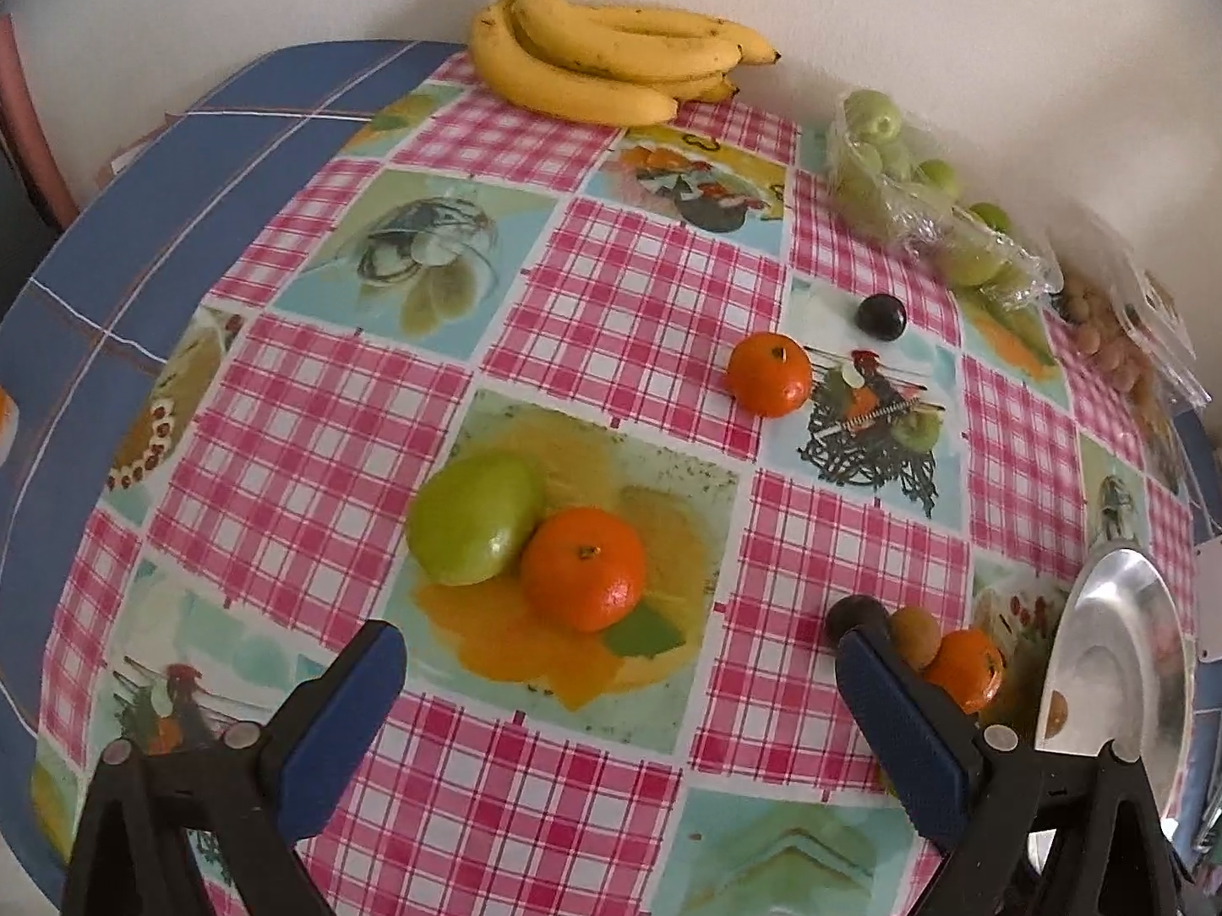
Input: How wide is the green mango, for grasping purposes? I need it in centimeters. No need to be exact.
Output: 5 centimetres
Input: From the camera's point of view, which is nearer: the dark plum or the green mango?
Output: the green mango
